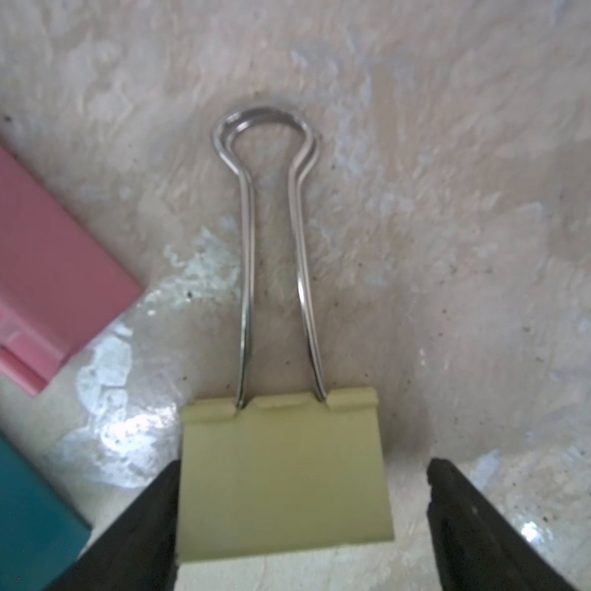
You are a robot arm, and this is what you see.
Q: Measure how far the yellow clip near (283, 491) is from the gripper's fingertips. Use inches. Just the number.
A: 0.7
